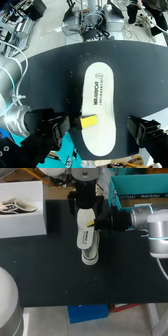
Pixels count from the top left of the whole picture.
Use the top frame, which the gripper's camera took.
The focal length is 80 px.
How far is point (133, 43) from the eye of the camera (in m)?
0.302

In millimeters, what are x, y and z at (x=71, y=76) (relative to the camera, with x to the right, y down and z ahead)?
(-54, -34, 354)

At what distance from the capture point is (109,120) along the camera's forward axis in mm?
167

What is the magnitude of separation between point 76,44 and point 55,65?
13.9cm

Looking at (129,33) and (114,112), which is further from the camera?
(129,33)

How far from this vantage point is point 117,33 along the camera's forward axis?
928mm

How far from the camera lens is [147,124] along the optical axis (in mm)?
51

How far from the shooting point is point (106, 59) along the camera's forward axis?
1.072 feet

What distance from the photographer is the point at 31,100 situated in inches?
15.87

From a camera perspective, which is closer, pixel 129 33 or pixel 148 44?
pixel 148 44

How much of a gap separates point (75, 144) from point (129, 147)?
12.39 inches

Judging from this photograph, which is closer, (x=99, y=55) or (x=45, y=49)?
(x=99, y=55)

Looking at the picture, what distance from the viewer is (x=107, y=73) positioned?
0.579ft

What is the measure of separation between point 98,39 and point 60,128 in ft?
3.574

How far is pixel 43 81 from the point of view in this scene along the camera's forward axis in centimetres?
38.1

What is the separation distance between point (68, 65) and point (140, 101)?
0.363 meters

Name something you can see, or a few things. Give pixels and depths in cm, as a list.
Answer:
- insole (98,98): 17.5 cm

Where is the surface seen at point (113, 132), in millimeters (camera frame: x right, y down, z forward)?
(68, 118, 163)
